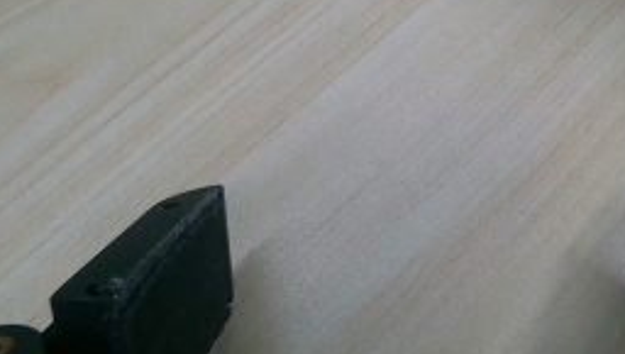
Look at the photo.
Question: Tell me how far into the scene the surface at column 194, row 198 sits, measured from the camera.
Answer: About 8.5 cm

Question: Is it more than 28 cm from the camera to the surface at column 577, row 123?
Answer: Nope

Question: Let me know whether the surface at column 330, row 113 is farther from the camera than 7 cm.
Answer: Yep

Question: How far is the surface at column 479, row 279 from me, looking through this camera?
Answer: About 10.0 cm

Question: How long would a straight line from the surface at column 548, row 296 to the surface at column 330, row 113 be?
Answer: About 6.2 cm

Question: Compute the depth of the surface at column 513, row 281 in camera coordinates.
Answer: About 9.9 cm

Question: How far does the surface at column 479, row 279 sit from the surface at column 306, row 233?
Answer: About 3.6 cm

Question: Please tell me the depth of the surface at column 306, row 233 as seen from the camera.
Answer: About 11.0 cm

